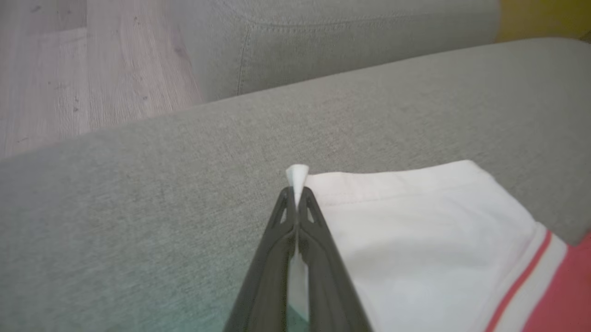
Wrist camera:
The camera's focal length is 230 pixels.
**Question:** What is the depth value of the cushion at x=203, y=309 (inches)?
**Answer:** 3.5 inches

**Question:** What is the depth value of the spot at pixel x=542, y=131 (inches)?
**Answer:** 6.7 inches

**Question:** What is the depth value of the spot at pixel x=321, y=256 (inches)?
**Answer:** 2.7 inches

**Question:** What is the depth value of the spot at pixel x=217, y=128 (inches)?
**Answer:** 5.5 inches

